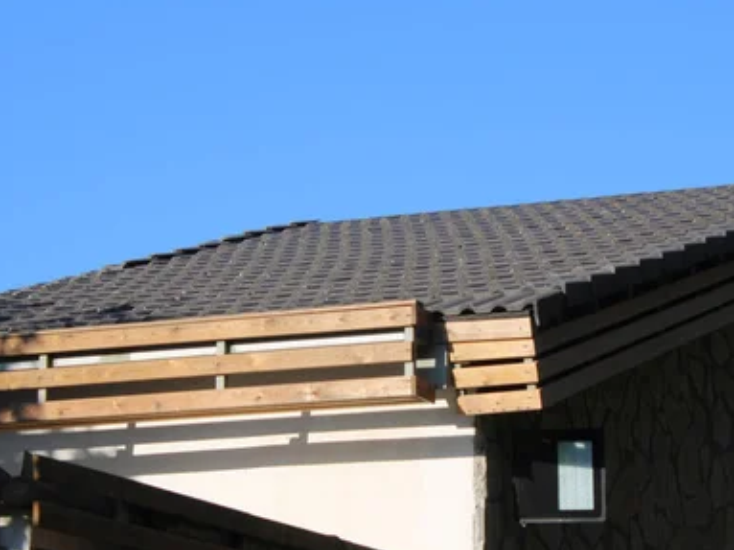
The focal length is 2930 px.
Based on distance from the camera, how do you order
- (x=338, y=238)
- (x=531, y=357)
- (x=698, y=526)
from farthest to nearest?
(x=338, y=238) → (x=698, y=526) → (x=531, y=357)

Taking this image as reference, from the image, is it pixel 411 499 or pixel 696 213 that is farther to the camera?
pixel 696 213

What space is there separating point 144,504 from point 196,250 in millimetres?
12219

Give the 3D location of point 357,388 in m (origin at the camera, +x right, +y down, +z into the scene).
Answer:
(-0.06, 0.69, 17.75)

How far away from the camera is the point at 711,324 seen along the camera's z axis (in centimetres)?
2110

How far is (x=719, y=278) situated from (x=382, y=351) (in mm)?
4511

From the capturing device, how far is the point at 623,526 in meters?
20.4

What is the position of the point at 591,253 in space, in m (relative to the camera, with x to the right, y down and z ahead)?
(1.58, -0.15, 20.62)

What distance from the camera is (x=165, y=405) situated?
18652 mm

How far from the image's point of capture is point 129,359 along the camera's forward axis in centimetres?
1909

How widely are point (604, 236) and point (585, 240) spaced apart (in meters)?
0.16

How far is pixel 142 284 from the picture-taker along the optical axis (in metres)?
23.8

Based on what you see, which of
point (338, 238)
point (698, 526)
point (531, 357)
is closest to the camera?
point (531, 357)

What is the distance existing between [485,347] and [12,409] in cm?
345

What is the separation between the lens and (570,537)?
768 inches

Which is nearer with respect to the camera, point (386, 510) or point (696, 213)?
point (386, 510)

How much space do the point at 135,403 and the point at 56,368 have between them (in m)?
0.63

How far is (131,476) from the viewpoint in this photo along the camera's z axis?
19973 mm

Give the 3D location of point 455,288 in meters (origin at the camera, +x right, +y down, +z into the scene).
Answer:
(0.58, 0.09, 19.30)

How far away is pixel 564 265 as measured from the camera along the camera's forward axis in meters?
19.9

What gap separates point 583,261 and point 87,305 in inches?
169

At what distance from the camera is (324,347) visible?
1796 centimetres

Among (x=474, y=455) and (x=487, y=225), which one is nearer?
(x=474, y=455)
